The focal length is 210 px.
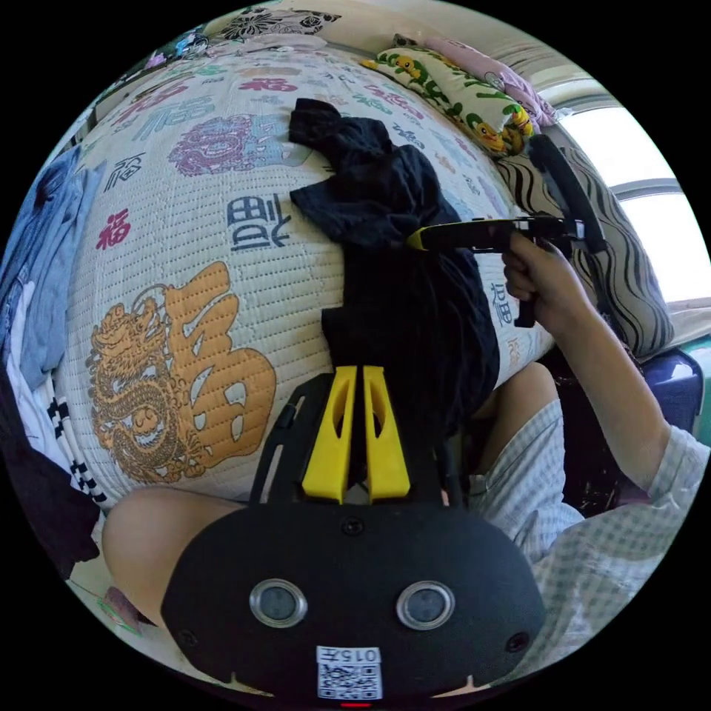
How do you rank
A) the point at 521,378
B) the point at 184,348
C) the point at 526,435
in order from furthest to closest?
the point at 521,378 > the point at 526,435 > the point at 184,348

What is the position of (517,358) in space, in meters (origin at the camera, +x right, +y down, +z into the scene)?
(0.366, -0.010, 0.401)

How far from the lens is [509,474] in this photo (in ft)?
1.04

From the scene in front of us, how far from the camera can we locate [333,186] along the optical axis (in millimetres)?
201

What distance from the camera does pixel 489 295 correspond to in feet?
1.17

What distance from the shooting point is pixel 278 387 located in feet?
0.59

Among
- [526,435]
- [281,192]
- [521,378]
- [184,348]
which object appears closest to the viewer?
[184,348]

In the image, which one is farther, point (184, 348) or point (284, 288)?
point (284, 288)

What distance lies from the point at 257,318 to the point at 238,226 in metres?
0.10

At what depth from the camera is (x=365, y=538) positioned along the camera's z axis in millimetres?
43

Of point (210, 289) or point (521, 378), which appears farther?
point (521, 378)

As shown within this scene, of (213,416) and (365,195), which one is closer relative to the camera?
(213,416)

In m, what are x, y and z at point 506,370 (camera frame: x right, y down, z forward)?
(0.319, 0.016, 0.383)

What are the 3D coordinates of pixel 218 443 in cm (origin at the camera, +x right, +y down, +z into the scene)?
(-12.8, 7.3, 15.5)

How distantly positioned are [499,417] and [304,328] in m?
0.51

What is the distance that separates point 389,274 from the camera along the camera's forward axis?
0.740ft

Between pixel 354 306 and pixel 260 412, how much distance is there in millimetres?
139

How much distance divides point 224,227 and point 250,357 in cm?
14.0

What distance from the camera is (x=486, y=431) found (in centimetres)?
49.0

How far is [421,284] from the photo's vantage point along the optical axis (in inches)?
9.10

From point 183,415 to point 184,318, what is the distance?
87 mm

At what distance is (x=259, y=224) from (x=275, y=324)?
0.369 ft

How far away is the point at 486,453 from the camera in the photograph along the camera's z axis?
16.40 inches
